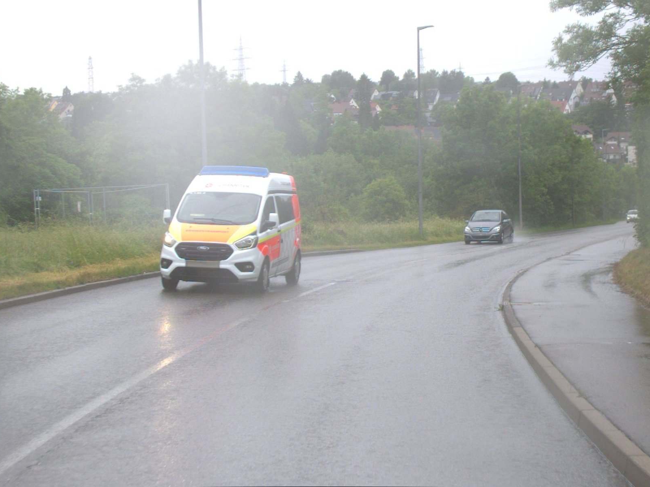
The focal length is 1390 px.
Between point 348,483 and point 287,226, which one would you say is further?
point 287,226

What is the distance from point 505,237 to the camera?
65.2m

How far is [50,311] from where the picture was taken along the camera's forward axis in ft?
66.5

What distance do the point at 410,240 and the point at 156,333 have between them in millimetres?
44018

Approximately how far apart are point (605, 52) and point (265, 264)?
14.9m

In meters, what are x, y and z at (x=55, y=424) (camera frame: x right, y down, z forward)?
(-1.94, 1.30, 10.01)

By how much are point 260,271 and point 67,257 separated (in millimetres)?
4270

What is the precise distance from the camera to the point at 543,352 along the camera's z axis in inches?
598

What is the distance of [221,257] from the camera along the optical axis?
1027 inches

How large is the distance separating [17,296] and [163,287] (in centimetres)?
548

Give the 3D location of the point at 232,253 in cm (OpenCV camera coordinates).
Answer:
(-173, 18, 2607)

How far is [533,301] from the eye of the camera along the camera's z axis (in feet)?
79.3

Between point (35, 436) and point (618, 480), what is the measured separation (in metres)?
3.91

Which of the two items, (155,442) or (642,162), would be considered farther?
(642,162)

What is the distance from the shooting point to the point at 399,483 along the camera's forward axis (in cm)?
824

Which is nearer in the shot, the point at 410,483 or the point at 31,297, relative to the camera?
the point at 410,483

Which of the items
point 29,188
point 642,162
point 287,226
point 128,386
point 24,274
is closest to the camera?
point 128,386

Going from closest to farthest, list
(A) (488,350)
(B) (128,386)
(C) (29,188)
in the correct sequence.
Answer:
(B) (128,386) → (A) (488,350) → (C) (29,188)

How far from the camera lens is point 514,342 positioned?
17151mm

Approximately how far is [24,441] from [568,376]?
552 cm

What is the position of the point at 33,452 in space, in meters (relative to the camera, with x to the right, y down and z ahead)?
(-1.86, 1.33, 8.90)

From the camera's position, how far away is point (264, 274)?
26.0 metres

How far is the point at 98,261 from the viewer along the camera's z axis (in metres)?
29.3
